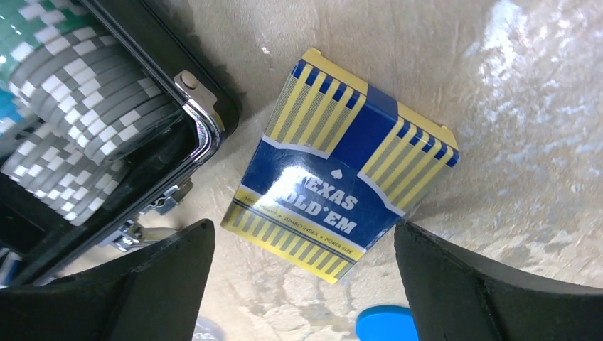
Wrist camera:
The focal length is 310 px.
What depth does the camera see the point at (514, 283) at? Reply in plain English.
It's roughly 7.1 cm from the lens.
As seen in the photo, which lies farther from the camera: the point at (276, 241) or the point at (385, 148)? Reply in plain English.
The point at (276, 241) lies farther out.
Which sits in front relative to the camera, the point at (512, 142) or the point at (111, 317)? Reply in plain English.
Pretty sure it's the point at (111, 317).
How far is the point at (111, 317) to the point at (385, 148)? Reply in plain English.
~9.2 cm
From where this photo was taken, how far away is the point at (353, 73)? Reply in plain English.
11.7 cm from the camera.
